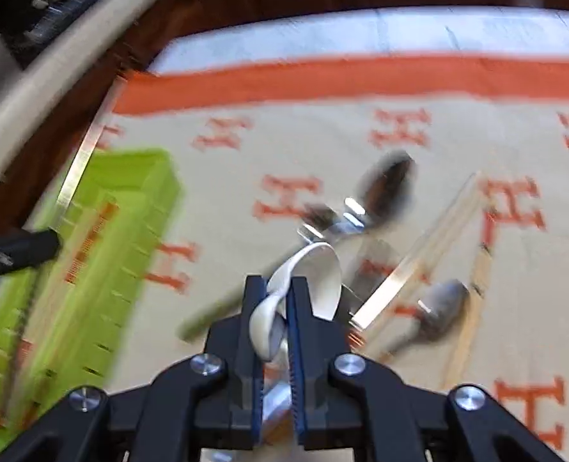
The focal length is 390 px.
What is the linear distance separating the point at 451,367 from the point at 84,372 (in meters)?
0.24

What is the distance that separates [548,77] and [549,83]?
0.036 feet

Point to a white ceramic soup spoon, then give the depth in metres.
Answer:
(318, 266), 0.159 metres

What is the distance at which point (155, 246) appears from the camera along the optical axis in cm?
31.3

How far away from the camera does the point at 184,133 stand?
0.40 metres

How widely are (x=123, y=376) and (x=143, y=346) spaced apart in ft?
0.09

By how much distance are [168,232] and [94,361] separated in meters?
0.13

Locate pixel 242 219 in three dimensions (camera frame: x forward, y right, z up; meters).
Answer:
(0.313, -0.034, 0.009)

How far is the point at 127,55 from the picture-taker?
23.29 inches

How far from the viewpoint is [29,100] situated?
0.41 meters

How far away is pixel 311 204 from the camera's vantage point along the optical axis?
0.30 meters

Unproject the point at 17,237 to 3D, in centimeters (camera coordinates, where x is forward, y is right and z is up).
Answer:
(16.5, -13.4, -0.7)

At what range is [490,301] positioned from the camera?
219mm

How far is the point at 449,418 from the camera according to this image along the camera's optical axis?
6.9 cm

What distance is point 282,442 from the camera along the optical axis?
8.14 inches

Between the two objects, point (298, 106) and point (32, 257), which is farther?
point (298, 106)

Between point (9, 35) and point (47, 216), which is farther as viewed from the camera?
point (9, 35)
